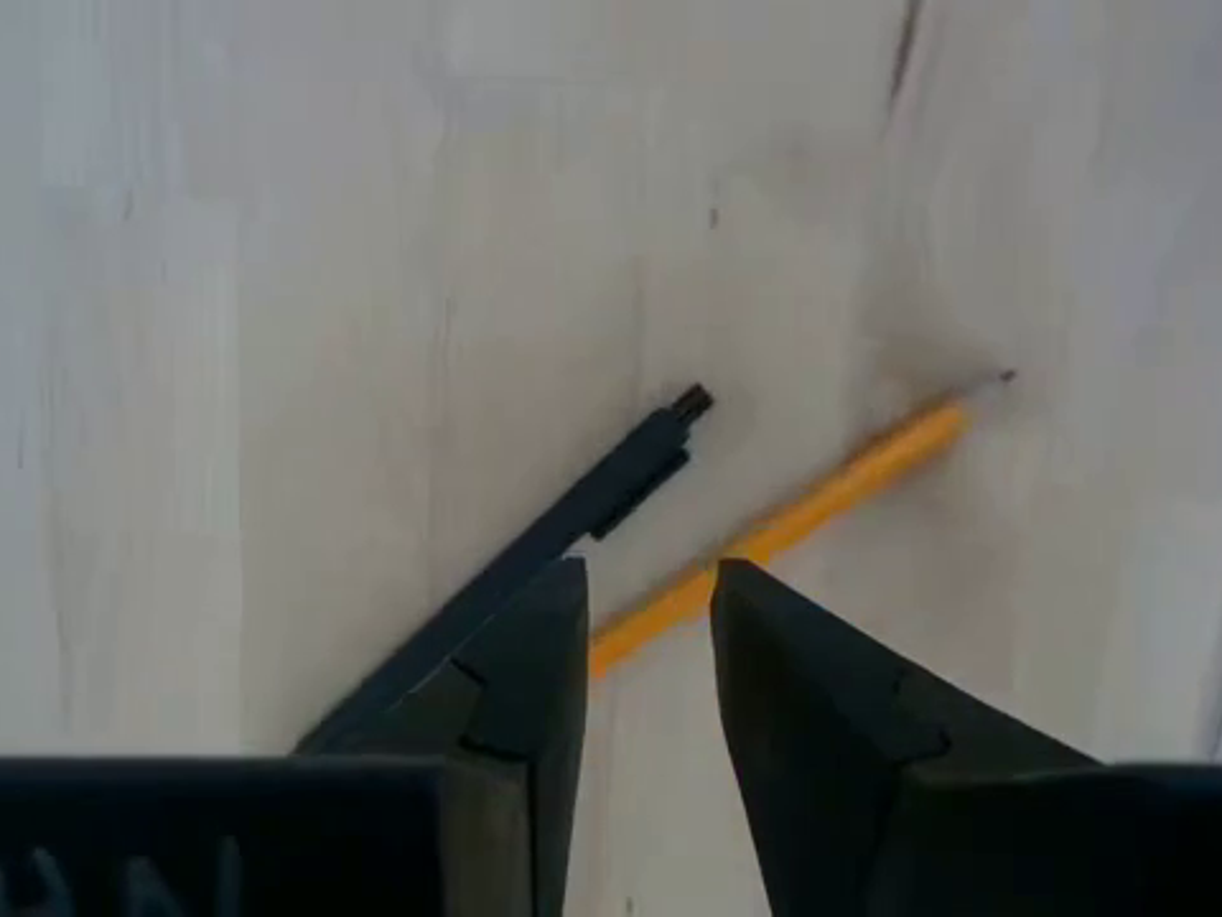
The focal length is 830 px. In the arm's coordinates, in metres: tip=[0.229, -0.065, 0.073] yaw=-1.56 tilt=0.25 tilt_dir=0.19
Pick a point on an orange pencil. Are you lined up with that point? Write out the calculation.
Orange pencil: pixel (917, 441)
Going straight down, the gripper lands at: (634, 513)
Offset right in the image ≈ 0.062 m
Offset up in the image ≈ 0.016 m
Image right, in the arm's axes = (cos(yaw), sin(yaw)) = (cos(-1.56), sin(-1.56)) = (0.011, -1.000)
Image up, in the arm's axes = (-sin(yaw), cos(yaw)) = (1.000, 0.011)
Move = offset right × image right + offset up × image up = 0.062 × (0.011, -1.000) + 0.016 × (1.000, 0.011) = (0.017, -0.062) m
New position = tip + move = (0.229, -0.065) + (0.017, -0.062) = (0.246, -0.127) m
Distance to move = √(0.017² + (-0.062)²) = 0.064 m
Lined up (within 0.02 m)? 0.064 ≥ 0.02, so no
